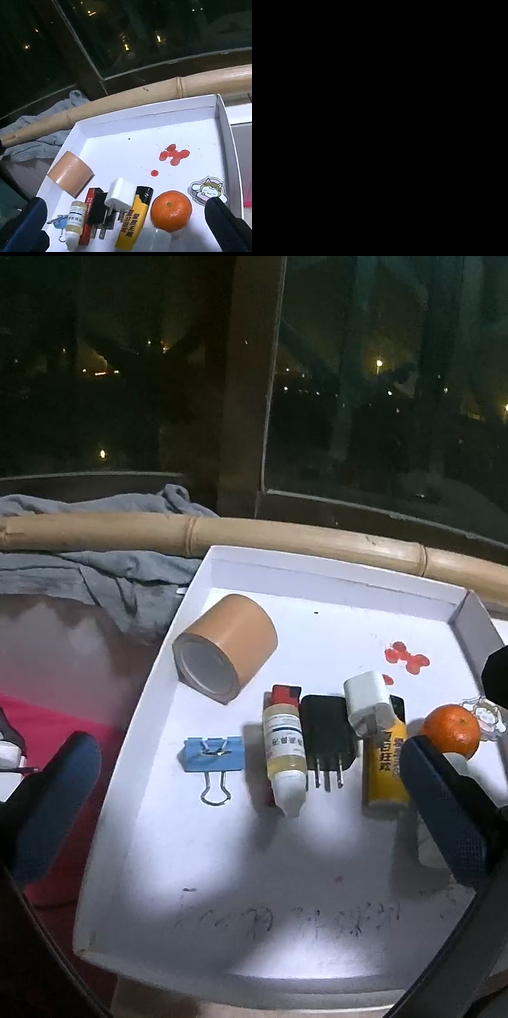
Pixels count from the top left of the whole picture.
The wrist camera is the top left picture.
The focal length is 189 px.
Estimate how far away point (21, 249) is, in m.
0.068
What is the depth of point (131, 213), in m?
0.198
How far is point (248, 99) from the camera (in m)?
0.254
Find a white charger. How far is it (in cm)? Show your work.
Pixel: (119, 196)
Edges: (107, 192), (132, 204)
Apparent size = sqrt((132 - 107)**2 + (204 - 192)**2) = 28 px
Actual size ~ 3.0 cm
Distance = focal length * actual size / apparent size = 189 * 3.0 / 28 = 20.2 cm
